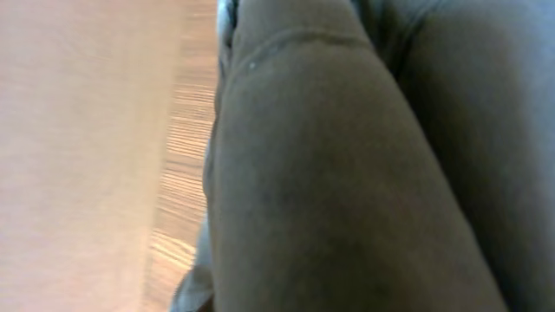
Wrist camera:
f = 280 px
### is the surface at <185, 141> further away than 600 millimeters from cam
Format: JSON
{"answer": false}

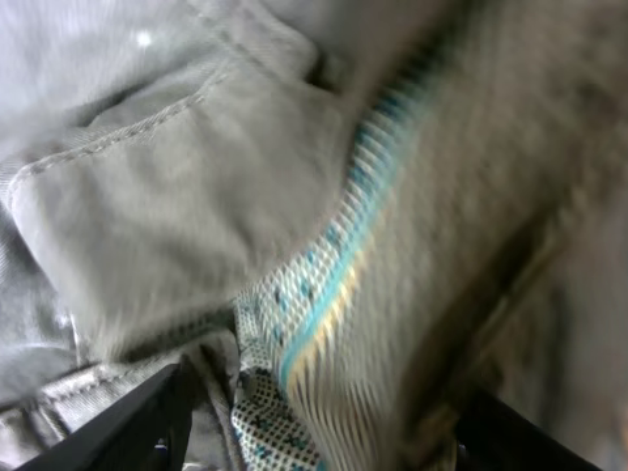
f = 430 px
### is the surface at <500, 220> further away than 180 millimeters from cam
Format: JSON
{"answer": false}

